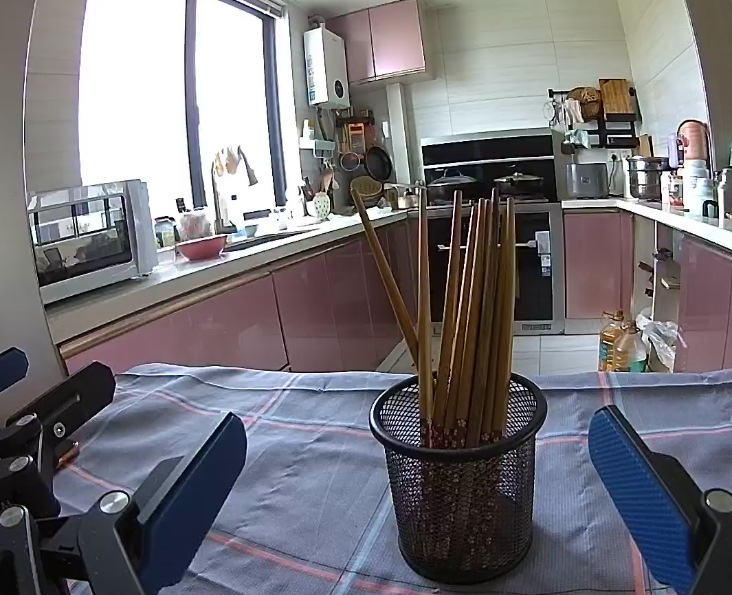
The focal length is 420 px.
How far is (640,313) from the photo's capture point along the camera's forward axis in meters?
1.701

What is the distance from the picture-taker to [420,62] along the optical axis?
2.484 meters

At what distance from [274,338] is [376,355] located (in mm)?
853

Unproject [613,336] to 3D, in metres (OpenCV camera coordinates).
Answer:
(1.069, 0.173, 1.604)

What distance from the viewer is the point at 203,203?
1889 mm

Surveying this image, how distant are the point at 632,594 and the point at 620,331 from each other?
1.740 meters

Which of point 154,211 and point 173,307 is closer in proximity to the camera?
point 173,307

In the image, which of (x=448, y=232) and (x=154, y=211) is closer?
(x=154, y=211)

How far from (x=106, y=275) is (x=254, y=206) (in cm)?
152.5

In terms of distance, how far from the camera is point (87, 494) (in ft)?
0.930

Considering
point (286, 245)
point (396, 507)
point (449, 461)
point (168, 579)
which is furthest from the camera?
point (286, 245)

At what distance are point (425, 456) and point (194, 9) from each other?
233.1cm

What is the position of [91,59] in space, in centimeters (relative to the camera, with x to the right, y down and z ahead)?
(-110.6, -90.7, 119.1)

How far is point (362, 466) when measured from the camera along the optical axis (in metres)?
0.315

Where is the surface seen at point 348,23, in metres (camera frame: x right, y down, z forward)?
(-0.183, -1.963, 2.575)

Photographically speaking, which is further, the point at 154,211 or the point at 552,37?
the point at 552,37

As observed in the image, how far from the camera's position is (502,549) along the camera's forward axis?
188mm

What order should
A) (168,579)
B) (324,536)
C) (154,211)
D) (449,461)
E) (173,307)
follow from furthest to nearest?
(154,211), (173,307), (324,536), (449,461), (168,579)

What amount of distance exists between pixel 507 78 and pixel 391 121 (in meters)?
0.898

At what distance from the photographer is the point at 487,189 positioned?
2.499 m

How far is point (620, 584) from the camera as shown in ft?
0.502

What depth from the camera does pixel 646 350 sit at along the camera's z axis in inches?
58.43

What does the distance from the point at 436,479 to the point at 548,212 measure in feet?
7.506
